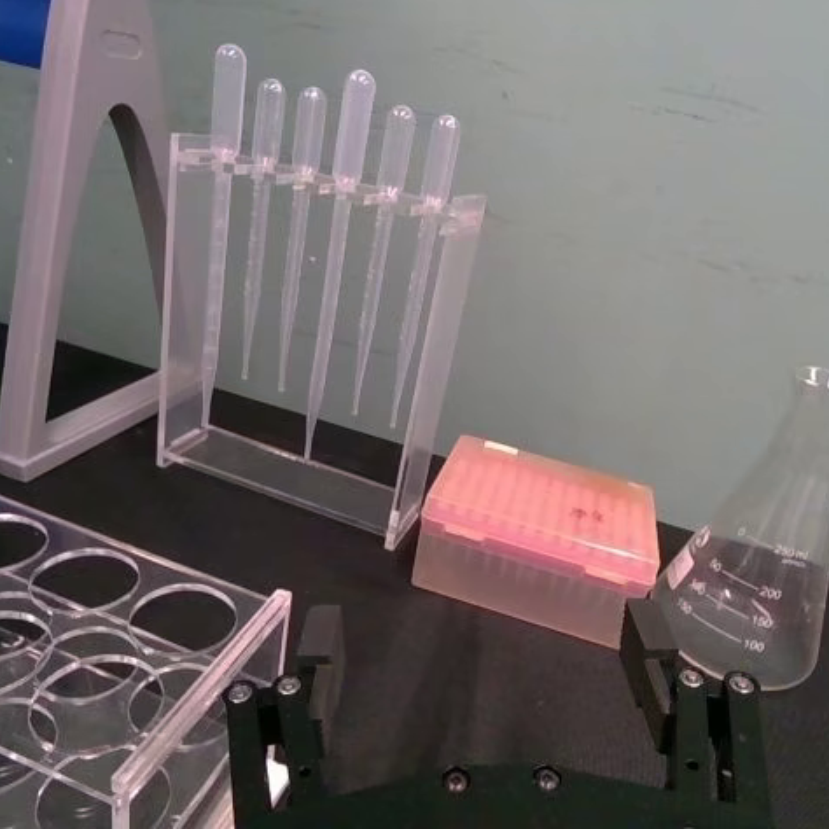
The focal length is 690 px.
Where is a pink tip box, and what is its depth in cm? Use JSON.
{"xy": [537, 534], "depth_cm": 32.7}
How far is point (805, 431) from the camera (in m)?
0.310
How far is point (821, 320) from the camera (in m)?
0.671
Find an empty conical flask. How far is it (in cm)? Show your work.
Position in the image: (763, 567)
Edge pixels: (721, 677), (803, 368)
Apparent size = √((803 − 721)² + (677 − 368)²) = 320 px
Physical size ≈ 15.1 cm
Depth = focal length × physical size / apparent size = 690 × 15.1 / 320 = 32.6 cm
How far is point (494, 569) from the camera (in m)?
0.338
